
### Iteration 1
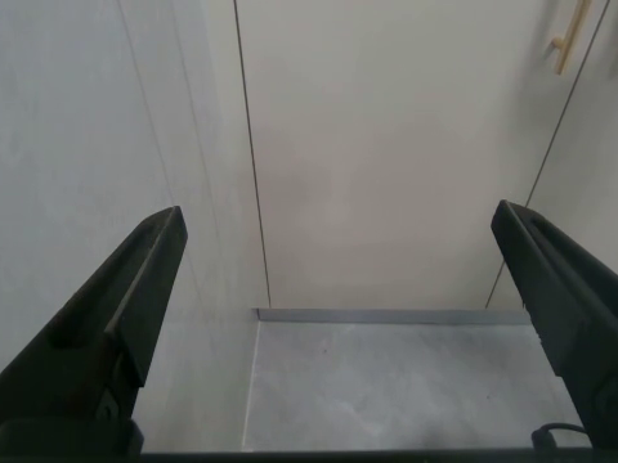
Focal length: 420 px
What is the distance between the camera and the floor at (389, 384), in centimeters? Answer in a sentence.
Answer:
The floor at (389, 384) is at a depth of 77.1 centimetres.
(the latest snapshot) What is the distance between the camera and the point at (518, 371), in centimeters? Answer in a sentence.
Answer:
In camera coordinates, the point at (518, 371) has a depth of 77.8 centimetres.
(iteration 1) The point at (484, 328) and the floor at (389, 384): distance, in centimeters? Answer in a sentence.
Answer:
A straight line from the point at (484, 328) to the floor at (389, 384) would be 23.7 centimetres long.

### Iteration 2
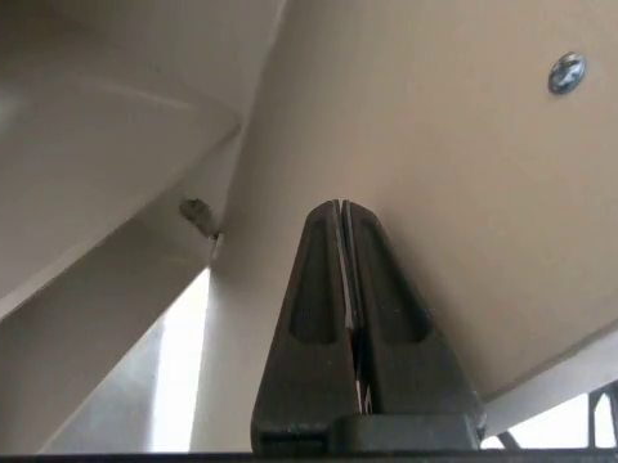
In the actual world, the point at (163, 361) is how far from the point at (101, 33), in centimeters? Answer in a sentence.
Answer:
The estimated distance from the point at (101, 33) to the point at (163, 361) is 44.6 centimetres.
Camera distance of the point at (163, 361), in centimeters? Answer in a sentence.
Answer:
From where the picture was taken, the point at (163, 361) is about 62.4 centimetres away.
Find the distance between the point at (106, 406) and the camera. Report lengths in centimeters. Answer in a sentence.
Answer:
The camera sees the point at (106, 406) at a depth of 57.3 centimetres.
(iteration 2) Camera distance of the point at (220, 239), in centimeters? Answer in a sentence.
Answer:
The point at (220, 239) has a depth from the camera of 53.5 centimetres.
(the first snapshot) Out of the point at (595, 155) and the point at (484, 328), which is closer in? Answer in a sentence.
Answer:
Between the point at (595, 155) and the point at (484, 328), the one more in the foreground is the point at (595, 155).
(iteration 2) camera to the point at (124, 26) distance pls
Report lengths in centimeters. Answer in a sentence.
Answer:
Measured from the camera, the point at (124, 26) is 42.6 centimetres away.
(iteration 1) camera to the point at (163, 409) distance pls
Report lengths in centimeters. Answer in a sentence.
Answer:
The z-distance from the camera to the point at (163, 409) is 34.3 centimetres.
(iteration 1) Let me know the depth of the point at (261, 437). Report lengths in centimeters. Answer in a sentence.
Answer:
By my estimate, the point at (261, 437) is 71.1 centimetres from the camera.
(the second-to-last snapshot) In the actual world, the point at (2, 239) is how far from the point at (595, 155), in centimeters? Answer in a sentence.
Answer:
The distance from the point at (2, 239) to the point at (595, 155) is 63.7 centimetres.
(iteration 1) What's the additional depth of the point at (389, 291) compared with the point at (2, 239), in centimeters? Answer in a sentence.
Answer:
Measured from the camera, the point at (389, 291) sits behind the point at (2, 239) by 56.1 centimetres.
